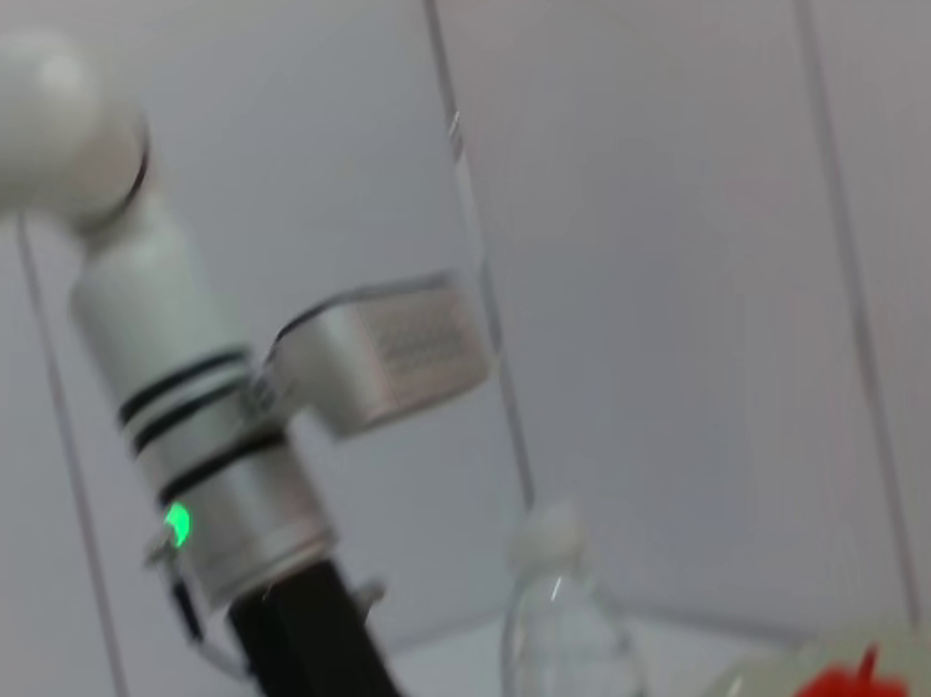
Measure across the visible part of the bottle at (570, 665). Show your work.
Real size ≈ 5.6 cm
Endpoints: (502, 678), (636, 653)
Size in pixels = √((636 − 502)² + (678 − 653)²) = 136 px
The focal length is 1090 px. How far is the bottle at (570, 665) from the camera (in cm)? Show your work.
Depth = focal length × real size / size in pixels = 1090 × 5.6 / 136 = 44.9 cm
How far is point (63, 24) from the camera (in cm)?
87.3
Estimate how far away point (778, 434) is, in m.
0.74
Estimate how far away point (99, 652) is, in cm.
89.1
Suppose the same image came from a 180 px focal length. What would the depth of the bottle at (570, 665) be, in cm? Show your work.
Depth = focal length × real size / size in pixels = 180 × 5.6 / 136 = 7.4 cm
